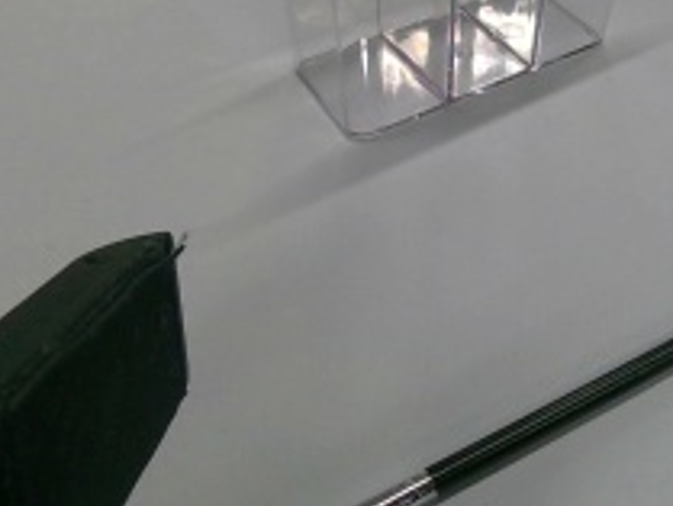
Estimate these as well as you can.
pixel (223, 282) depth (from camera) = 23 centimeters.
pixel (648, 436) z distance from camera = 18 centimeters.
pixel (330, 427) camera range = 19 centimeters.
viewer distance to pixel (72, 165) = 27 centimeters.
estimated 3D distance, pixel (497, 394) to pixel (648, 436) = 4 centimeters.
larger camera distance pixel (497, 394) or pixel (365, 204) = Pixel (365, 204).
